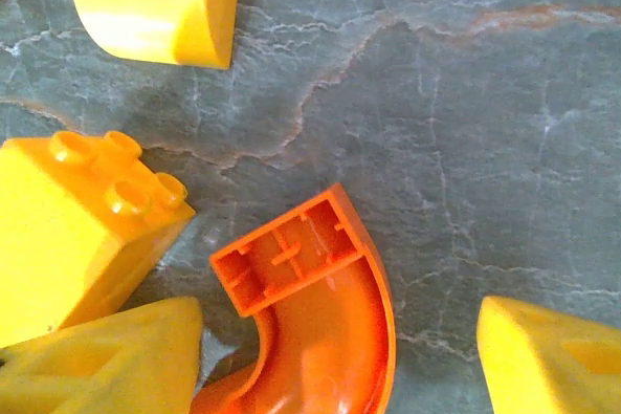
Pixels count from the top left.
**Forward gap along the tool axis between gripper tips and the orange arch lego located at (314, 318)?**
0.6 centimetres

